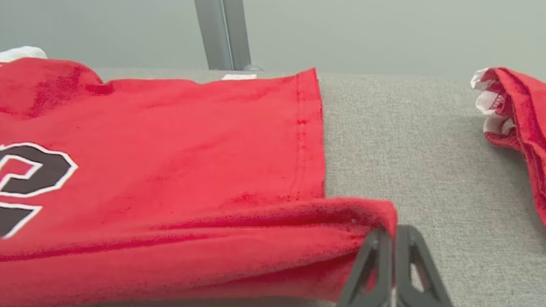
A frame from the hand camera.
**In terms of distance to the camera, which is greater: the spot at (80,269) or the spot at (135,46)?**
That's the spot at (135,46).

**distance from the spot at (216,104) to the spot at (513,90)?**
Looks like 20.9 centimetres.

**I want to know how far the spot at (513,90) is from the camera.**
Around 22.9 centimetres.

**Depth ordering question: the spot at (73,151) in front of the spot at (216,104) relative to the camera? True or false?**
true

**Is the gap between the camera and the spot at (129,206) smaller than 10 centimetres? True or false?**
false

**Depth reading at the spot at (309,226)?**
About 10.4 centimetres from the camera.

